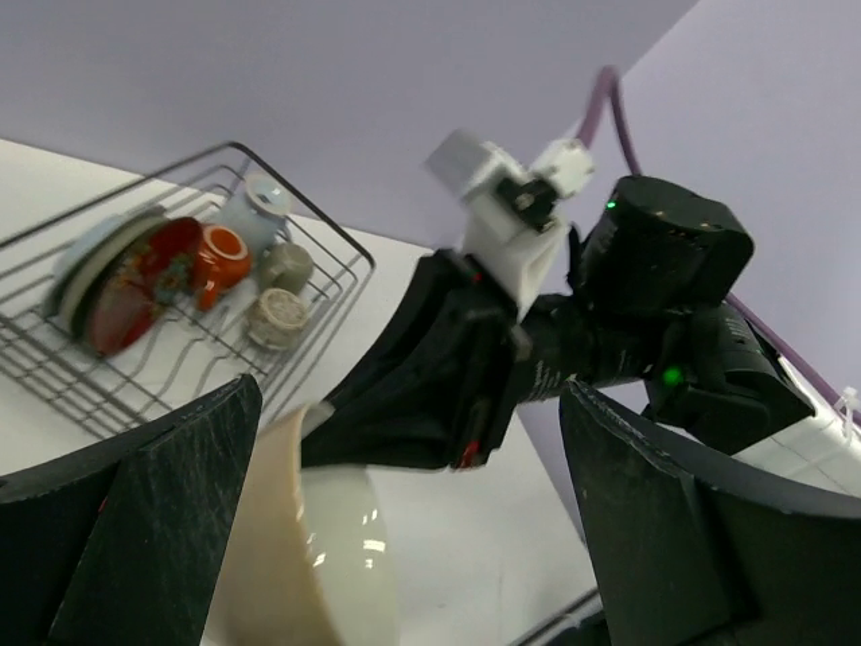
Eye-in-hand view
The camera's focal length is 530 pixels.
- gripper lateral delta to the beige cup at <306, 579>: Left by 3.4 cm.
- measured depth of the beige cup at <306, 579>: 17.1 cm.
